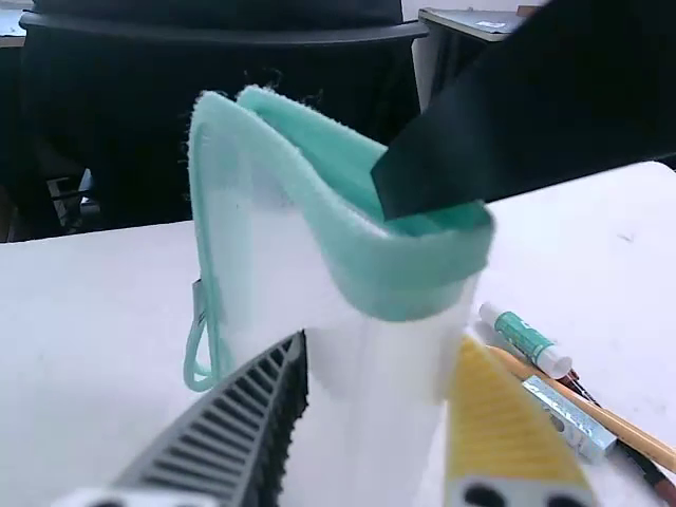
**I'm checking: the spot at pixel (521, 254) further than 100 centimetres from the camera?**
nope

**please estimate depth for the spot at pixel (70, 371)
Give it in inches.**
13.4

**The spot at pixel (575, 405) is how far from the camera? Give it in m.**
0.317

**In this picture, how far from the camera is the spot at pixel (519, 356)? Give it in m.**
0.365

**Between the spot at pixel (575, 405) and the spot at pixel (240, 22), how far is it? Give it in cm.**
55.2

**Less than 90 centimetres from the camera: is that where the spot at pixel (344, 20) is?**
yep

